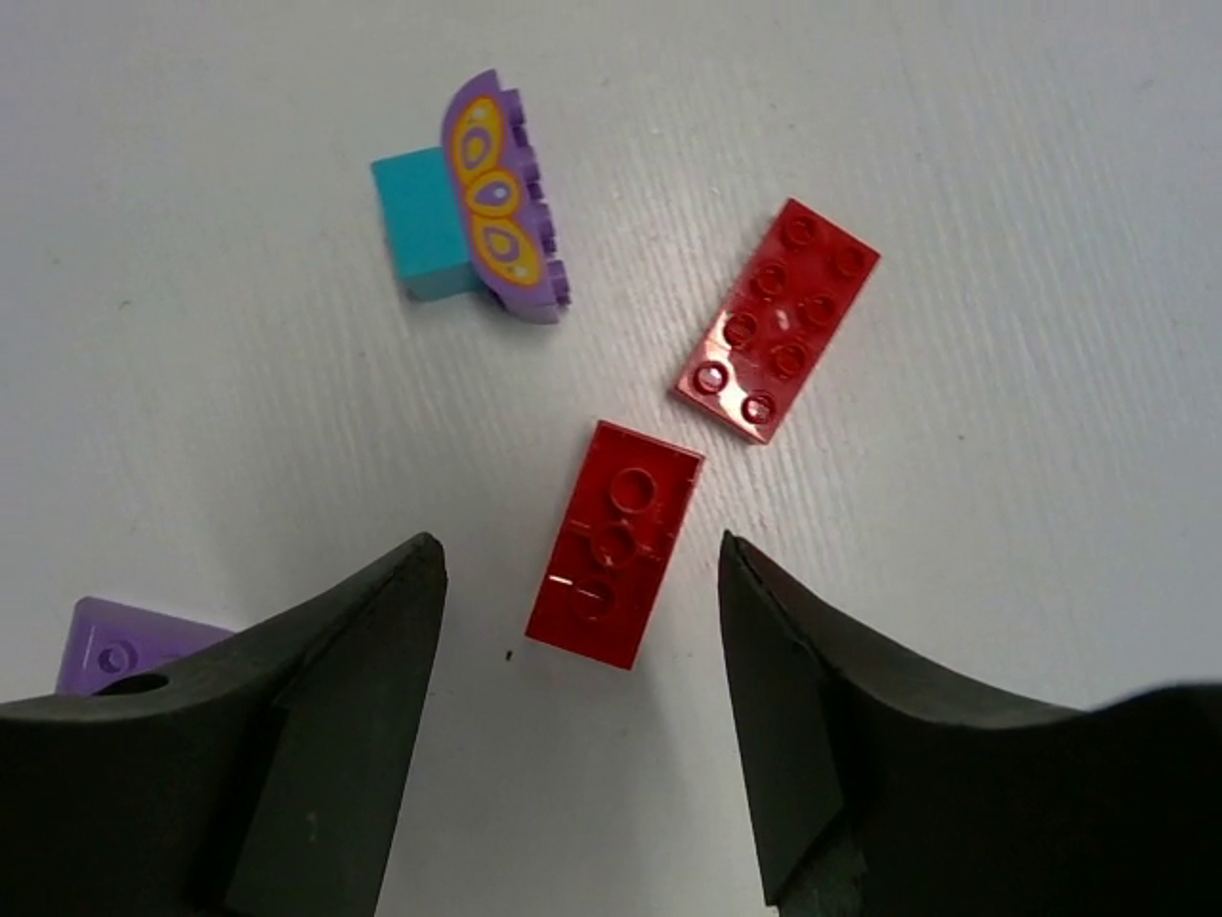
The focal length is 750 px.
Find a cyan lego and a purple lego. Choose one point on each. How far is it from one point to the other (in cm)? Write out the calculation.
Cyan lego: at (426, 237), depth ≈ 19.5 cm
Purple lego: at (117, 640), depth ≈ 20.7 cm
Difference across the image ≈ 14.1 cm
Depth difference = 20.7 - 19.5 = 1.2 cm
Straight-line distance = √(difference across the image² + depth difference²) = √(14.1² + 1.2²) = 14.2 cm
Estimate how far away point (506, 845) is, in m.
0.232
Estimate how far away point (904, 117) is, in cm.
22.9
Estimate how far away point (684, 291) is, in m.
0.229
